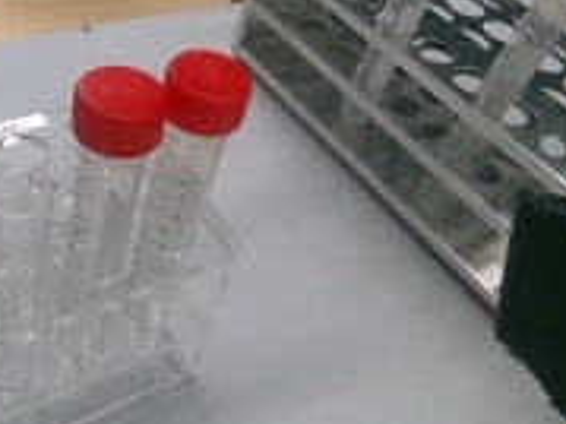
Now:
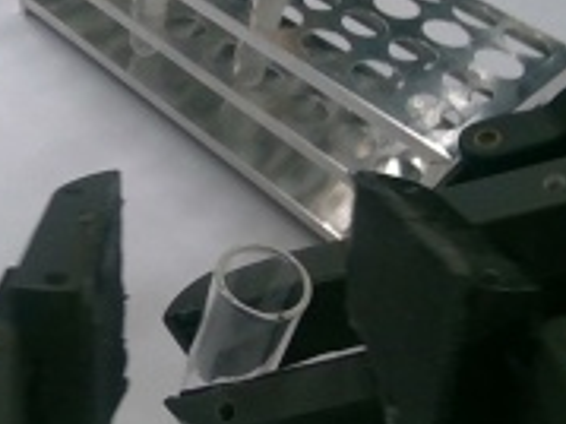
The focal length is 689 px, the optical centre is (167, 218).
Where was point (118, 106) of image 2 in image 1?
[317, 165]
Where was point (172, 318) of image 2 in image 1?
moved
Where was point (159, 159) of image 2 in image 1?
[354, 225]
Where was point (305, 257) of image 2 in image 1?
moved
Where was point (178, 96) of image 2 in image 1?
[384, 168]
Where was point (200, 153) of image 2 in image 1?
[394, 226]
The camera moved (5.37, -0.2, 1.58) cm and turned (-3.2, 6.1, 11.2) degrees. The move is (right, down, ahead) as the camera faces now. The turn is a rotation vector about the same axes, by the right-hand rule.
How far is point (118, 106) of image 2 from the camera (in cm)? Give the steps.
Same point in image 1: (317, 165)
Lens distortion: small
Without the rotation = (317, 165) rotated by (3.2, -6.1, -11.2) degrees = (226, 107)
Shift in x = 226 - 118 = 108 px
Pixels from centre = 226 - 167 = 59 px
Depth = (focal length × move right - pixels from centre × move ahead) / shift = (689 × 5.37 - 59 × 1.58) / 108 = (3699.93 - 93.22) / 108 = 3606.71 / 108 = 33.4 cm
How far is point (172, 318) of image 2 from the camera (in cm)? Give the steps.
Same point in image 1: it moved, so can't triangulate
Estimated depth ≈ 13.3 cm
